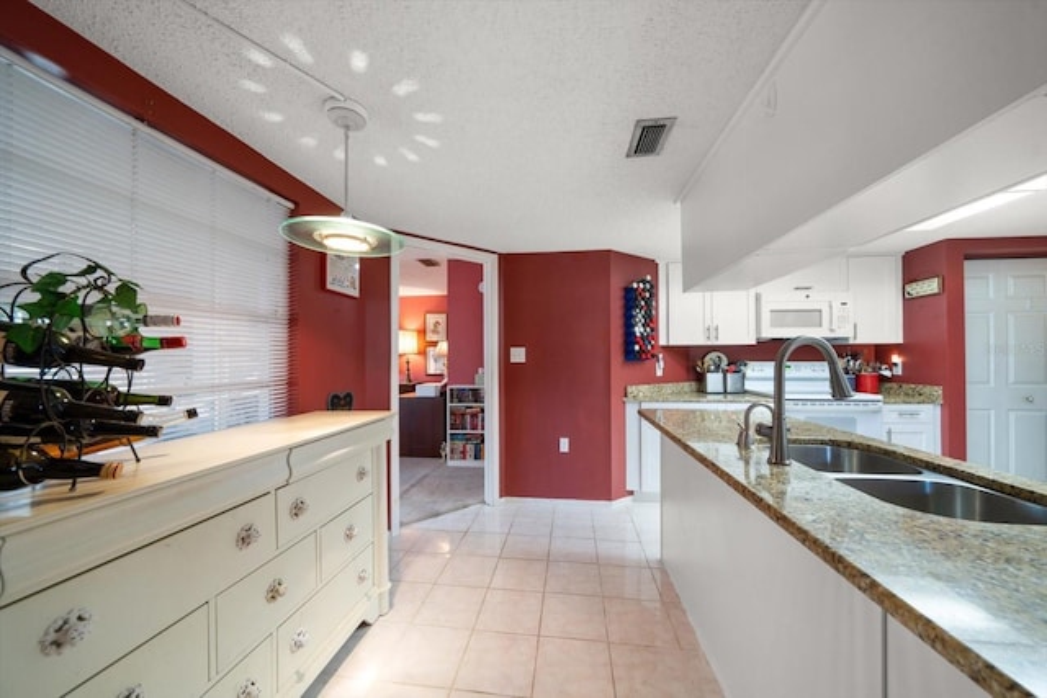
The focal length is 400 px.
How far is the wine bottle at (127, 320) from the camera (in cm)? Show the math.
Edges: (85, 320), (182, 320)
Real size ~ 23.3 cm
Size in pixels = 182 - 85 = 97 px
Depth = focal length * real size / size in pixels = 400 * 23.3 / 97 = 96.1 cm
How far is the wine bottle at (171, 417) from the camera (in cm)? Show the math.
Edges: (142, 422), (199, 412)
Real size ~ 16.2 cm
Size in pixels = sqrt((199 - 142)**2 + (422 - 412)**2) = 58 px
Depth = focal length * real size / size in pixels = 400 * 16.2 / 58 = 111.7 cm
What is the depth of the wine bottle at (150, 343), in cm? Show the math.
Edges: (104, 343), (187, 343)
Real size ~ 21.6 cm
Size in pixels = 187 - 104 = 83 px
Depth = focal length * real size / size in pixels = 400 * 21.6 / 83 = 104.1 cm
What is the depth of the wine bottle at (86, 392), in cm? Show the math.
Edges: (2, 383), (170, 405)
Real size ~ 40.2 cm
Size in pixels = sqrt((170 - 2)**2 + (405 - 383)**2) = 169 px
Depth = focal length * real size / size in pixels = 400 * 40.2 / 169 = 95.1 cm
